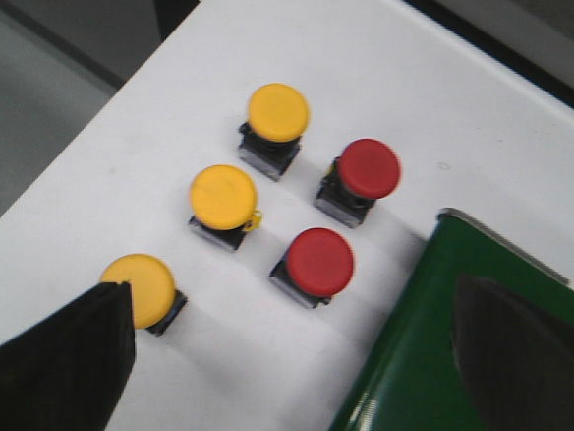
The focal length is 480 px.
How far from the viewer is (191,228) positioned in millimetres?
333

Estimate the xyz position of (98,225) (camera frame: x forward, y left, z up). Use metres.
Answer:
(0.327, 0.126, -0.007)

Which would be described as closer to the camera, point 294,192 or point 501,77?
point 294,192

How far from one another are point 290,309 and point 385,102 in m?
0.180

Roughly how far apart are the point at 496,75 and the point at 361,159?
20.0 cm

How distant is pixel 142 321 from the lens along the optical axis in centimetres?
24.4

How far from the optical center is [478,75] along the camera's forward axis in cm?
40.3

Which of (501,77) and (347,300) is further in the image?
(501,77)

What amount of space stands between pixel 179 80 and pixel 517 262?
0.264 meters

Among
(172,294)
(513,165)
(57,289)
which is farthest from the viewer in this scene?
(513,165)

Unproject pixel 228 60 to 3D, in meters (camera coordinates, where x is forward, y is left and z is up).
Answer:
(0.374, 0.046, 0.121)

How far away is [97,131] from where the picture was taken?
344mm

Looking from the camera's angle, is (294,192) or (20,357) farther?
(294,192)

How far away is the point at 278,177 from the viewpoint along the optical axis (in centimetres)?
34.1

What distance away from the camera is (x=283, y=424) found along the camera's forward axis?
0.309m

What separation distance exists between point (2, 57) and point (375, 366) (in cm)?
122.7

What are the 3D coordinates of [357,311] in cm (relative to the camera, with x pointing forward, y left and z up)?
(33.4, -4.8, -6.6)

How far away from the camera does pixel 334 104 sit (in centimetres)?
37.6

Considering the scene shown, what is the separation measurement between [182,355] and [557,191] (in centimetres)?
31.0

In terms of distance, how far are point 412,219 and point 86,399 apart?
0.305 m

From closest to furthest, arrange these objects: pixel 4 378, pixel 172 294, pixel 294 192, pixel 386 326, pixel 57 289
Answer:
pixel 4 378 → pixel 172 294 → pixel 386 326 → pixel 57 289 → pixel 294 192

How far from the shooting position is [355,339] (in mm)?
329

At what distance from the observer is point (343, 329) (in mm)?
330
